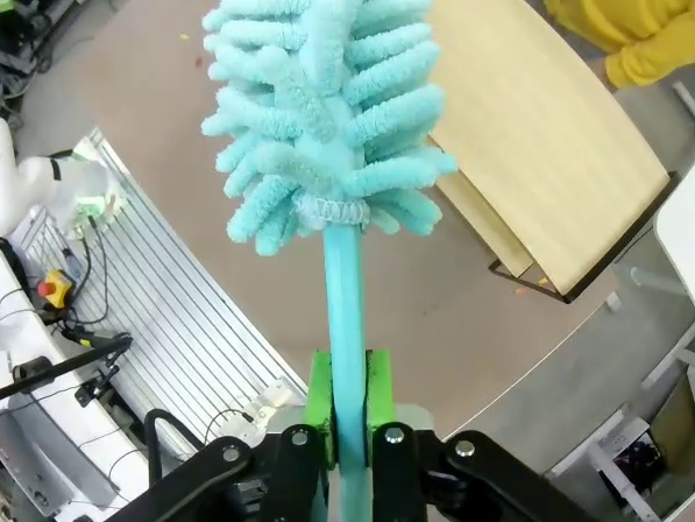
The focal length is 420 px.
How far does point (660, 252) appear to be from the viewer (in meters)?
1.426

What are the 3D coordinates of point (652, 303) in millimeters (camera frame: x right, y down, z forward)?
(1327, 181, 1496)

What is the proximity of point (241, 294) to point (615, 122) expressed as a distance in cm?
68.0

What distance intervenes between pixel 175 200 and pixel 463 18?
2.100 feet

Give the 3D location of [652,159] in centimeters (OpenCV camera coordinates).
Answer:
(33.5, -11.3, 37.0)

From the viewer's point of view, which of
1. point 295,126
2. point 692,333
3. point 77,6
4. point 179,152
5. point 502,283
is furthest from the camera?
point 77,6

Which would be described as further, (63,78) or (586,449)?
(63,78)

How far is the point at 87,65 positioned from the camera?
807 millimetres

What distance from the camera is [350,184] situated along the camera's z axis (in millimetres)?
118

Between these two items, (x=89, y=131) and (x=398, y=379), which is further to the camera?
(x=89, y=131)

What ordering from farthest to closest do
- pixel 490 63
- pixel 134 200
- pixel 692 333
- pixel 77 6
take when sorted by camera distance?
pixel 77 6, pixel 692 333, pixel 134 200, pixel 490 63

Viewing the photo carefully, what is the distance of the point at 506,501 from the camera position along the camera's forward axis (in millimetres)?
87

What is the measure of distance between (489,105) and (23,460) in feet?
4.427

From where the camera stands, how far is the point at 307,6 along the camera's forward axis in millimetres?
112

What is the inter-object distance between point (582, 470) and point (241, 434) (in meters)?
1.553

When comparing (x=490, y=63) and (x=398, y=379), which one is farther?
(x=398, y=379)

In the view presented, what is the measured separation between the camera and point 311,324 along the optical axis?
781 mm

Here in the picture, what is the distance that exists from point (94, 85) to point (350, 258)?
0.988m

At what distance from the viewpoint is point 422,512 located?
85mm

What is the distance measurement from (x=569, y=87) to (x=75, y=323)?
48.37 inches

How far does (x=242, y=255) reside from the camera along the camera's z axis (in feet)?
2.582

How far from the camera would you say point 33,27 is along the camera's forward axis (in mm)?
1612

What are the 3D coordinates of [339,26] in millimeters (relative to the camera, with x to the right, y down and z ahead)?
(-2, -67, 108)
